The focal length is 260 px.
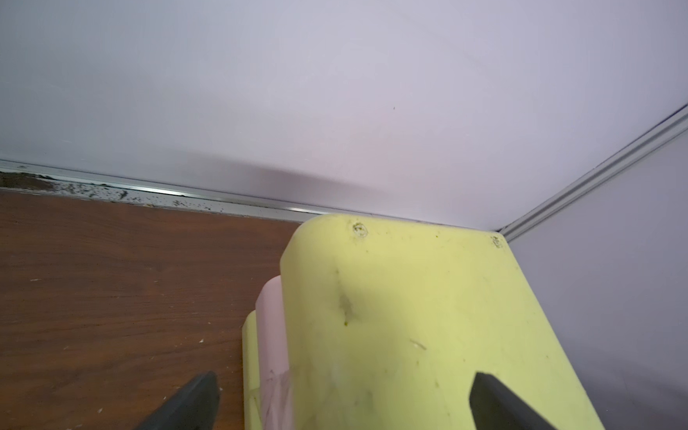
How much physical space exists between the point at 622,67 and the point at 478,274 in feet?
1.43

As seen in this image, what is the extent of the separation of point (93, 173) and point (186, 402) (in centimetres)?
39.7

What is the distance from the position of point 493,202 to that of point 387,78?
0.43m

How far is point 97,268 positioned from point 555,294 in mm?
854

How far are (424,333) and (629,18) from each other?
1.502 ft

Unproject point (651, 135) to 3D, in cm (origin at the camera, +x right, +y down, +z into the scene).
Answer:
(58.4, -14.1, 52.5)

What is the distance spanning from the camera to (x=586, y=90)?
417 mm

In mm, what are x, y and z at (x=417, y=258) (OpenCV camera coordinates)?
(45, 26, 162)

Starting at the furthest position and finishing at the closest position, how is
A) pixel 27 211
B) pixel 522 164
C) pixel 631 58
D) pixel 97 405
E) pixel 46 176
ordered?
pixel 522 164 > pixel 631 58 > pixel 46 176 > pixel 27 211 > pixel 97 405

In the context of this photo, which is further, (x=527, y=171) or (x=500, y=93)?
(x=527, y=171)

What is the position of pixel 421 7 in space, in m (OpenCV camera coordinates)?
(0.077, -0.192, 0.276)

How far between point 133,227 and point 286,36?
0.905ft

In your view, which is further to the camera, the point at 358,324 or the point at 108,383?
the point at 108,383

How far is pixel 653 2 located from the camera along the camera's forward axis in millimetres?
330

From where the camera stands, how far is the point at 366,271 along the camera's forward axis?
0.453ft

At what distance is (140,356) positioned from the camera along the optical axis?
25.1 cm

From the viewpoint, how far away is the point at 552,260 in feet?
2.10

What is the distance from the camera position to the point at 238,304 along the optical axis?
0.32 m

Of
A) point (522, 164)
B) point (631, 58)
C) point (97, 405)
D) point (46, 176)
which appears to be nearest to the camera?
point (97, 405)

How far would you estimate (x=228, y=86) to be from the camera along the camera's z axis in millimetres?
292

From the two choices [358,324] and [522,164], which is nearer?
[358,324]

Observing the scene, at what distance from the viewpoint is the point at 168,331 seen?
274mm

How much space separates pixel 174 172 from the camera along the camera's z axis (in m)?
0.36
